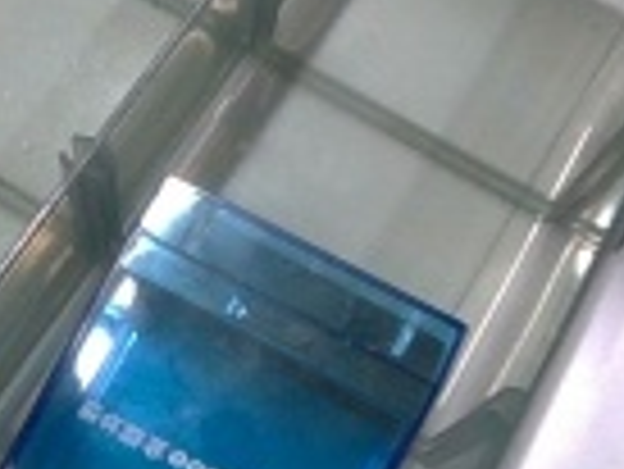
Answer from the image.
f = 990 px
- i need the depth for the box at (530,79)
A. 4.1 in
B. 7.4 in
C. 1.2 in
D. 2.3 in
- B
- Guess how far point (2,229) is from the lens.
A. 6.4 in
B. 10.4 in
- A
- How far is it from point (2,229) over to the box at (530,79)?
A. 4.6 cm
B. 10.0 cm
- B
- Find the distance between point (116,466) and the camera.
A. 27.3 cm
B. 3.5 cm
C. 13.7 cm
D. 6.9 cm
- C
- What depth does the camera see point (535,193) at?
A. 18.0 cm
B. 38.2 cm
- A
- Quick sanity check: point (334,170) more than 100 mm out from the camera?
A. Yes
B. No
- A
